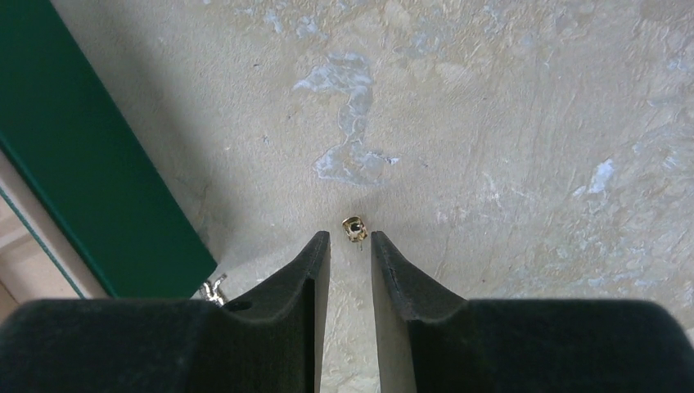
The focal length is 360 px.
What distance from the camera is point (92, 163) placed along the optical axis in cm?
13.1

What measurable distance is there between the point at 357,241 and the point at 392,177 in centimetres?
3.5

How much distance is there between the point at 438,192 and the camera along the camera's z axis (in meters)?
0.163

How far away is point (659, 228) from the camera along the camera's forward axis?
0.164 m

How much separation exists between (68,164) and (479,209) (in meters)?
0.163

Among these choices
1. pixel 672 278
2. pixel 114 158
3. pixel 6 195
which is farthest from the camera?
pixel 672 278

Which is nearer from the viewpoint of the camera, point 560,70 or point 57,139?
point 57,139

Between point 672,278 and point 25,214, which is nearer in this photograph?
point 25,214

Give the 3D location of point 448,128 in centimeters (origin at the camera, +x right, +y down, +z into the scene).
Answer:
(4.2, -3.2, 15.5)

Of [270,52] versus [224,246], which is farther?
[224,246]

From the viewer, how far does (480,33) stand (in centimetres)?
14.4

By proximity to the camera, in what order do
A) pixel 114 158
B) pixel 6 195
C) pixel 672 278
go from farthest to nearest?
pixel 672 278
pixel 114 158
pixel 6 195

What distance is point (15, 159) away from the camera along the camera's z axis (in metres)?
0.106

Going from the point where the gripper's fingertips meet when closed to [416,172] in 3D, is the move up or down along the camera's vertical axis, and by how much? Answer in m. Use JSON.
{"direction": "up", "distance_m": 0.029}

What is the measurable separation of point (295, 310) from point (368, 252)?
0.104m

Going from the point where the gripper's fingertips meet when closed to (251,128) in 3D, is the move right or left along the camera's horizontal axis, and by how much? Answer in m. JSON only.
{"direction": "left", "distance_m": 0.044}

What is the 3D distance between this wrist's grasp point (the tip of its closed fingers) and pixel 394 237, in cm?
2.9

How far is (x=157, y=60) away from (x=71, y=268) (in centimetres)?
9.2

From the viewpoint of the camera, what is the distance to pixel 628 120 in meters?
0.152

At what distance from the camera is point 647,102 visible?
0.149 m

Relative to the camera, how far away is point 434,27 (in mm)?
144

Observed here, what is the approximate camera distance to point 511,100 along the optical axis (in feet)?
0.495

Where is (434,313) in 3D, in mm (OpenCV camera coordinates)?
(16, 22, 69)

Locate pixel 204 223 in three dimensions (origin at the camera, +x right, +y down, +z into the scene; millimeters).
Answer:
(-72, 10, 172)

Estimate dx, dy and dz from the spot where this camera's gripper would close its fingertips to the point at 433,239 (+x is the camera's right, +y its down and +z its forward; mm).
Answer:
(40, 2, 20)

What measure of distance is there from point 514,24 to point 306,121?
0.094 m

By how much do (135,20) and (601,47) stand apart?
19.3 centimetres
